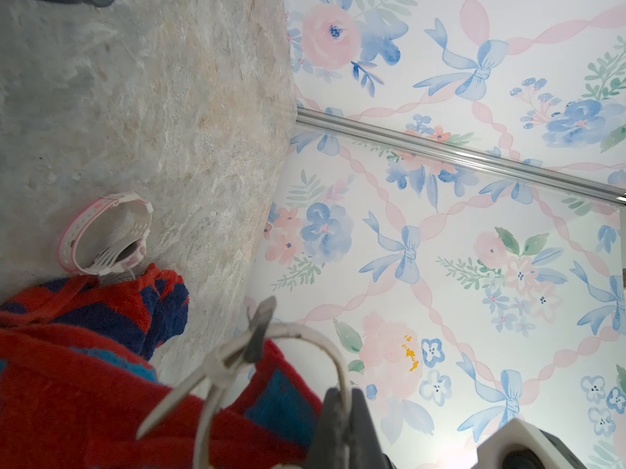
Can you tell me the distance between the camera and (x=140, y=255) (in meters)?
0.249

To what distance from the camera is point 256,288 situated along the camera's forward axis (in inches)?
28.86

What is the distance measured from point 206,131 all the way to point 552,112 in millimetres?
684

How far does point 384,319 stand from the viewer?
708mm

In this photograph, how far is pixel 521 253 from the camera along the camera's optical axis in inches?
28.30

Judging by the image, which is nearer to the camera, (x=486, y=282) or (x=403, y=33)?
(x=403, y=33)

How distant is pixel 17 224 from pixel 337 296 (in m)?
0.605

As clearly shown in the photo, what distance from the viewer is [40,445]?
0.144 meters

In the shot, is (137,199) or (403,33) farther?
(403,33)

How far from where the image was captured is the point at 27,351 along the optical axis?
0.503 feet

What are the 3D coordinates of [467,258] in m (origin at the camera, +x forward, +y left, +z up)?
(0.727, -0.400, -0.058)

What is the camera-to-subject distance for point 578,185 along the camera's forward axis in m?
0.727

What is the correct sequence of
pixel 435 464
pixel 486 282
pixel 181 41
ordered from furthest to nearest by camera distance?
1. pixel 486 282
2. pixel 435 464
3. pixel 181 41

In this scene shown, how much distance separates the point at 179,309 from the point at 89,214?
15.1 cm

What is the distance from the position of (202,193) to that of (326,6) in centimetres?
39.0

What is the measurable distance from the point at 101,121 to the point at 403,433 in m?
0.735

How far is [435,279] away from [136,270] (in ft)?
2.097

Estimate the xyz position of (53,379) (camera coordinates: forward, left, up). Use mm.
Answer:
(150, 117, -62)

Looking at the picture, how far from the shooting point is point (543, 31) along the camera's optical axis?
0.450 meters

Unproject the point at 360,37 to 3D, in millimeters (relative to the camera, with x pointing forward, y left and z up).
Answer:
(557, -93, 352)

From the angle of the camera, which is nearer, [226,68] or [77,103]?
[77,103]

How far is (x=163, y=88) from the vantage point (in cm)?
27.8

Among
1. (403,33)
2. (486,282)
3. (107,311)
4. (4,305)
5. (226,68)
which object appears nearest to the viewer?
(4,305)
